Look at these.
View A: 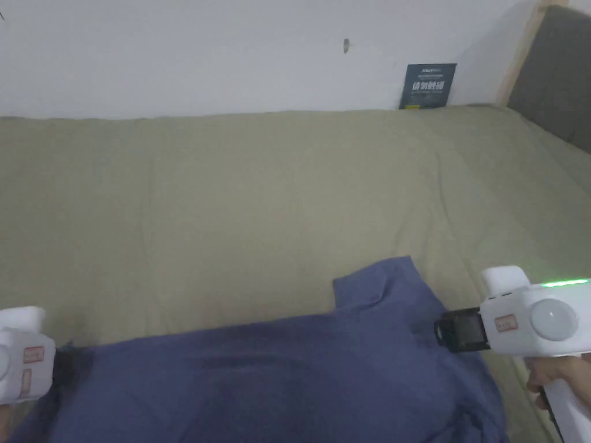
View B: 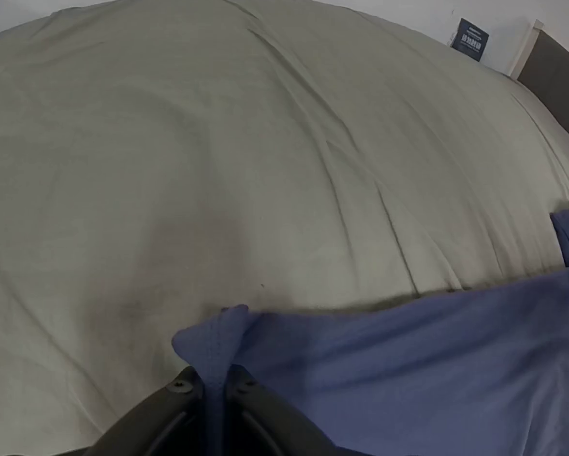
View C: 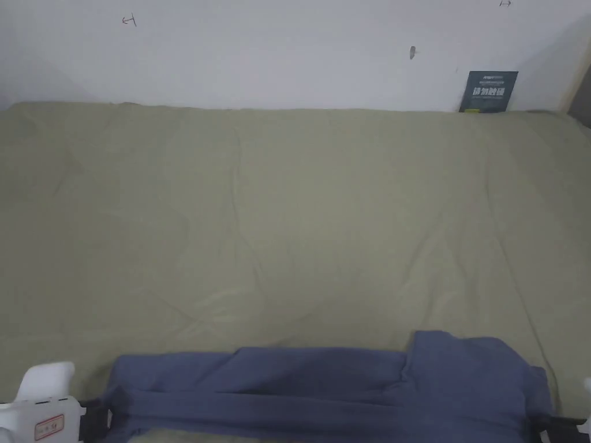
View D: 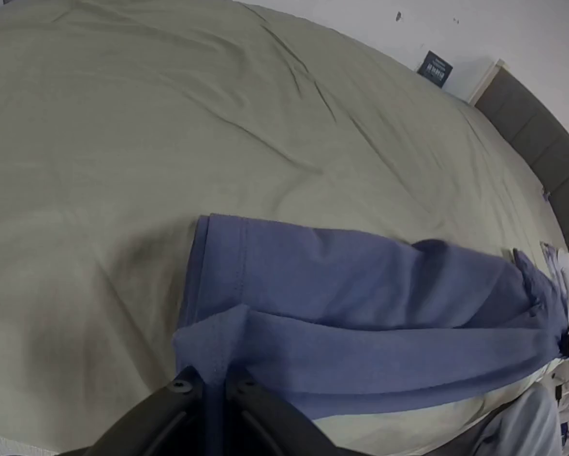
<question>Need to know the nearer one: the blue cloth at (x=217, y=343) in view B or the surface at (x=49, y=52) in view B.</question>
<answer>the blue cloth at (x=217, y=343) in view B</answer>
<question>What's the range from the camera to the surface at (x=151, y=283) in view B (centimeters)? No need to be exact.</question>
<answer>roughly 12 cm</answer>
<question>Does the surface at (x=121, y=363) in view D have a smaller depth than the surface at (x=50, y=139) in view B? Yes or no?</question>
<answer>yes</answer>
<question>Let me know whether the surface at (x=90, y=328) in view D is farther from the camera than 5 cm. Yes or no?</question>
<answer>yes</answer>
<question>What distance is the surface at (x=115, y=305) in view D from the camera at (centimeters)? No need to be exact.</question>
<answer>roughly 12 cm</answer>
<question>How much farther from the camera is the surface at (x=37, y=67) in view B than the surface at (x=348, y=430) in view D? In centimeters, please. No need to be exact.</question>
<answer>7 cm</answer>
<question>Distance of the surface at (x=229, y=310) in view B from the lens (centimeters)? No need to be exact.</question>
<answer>roughly 12 cm</answer>
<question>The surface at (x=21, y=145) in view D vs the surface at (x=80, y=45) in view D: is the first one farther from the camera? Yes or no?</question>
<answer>no</answer>
